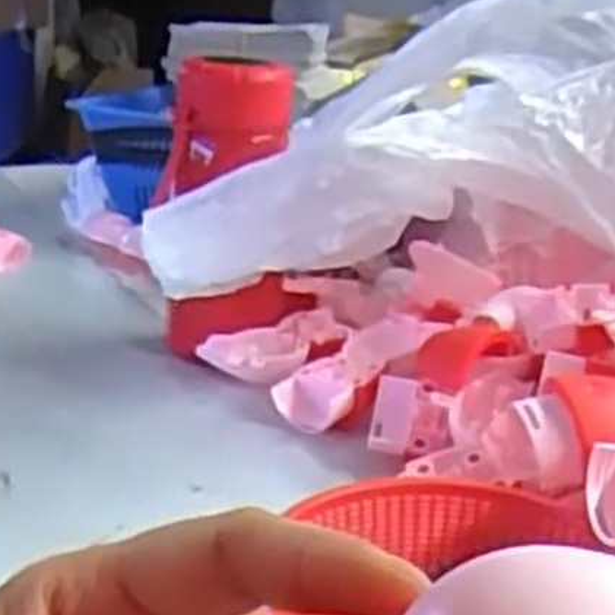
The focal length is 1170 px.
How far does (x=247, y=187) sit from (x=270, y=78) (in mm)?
137

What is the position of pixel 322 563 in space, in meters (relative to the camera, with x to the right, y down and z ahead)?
(0.002, 0.043, 0.196)

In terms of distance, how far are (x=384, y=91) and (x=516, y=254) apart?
0.448ft

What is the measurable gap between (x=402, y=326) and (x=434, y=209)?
82 millimetres

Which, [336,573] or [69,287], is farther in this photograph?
[69,287]

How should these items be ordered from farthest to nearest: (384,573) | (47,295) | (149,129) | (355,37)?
(355,37)
(149,129)
(47,295)
(384,573)

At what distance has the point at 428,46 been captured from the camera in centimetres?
66.5

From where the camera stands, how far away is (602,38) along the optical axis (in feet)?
2.221

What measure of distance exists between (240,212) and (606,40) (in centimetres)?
25.5

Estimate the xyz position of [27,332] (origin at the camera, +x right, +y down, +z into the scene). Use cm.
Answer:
(-18.2, 1.6, 77.1)

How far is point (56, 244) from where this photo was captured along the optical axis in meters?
0.998

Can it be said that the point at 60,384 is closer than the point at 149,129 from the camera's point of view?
Yes

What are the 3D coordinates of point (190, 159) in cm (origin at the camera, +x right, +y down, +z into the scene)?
(-7.2, -9.1, 73.1)

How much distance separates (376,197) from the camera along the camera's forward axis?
594 mm

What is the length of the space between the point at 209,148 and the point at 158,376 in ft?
0.461

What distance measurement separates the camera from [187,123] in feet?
2.243

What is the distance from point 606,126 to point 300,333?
228mm

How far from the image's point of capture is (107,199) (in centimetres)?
105.0

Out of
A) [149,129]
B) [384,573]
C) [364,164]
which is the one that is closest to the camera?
[384,573]

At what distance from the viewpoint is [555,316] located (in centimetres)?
59.0

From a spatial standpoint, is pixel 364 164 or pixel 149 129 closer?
pixel 364 164

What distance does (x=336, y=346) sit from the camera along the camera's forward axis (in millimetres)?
679

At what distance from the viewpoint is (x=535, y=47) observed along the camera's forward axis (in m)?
0.688
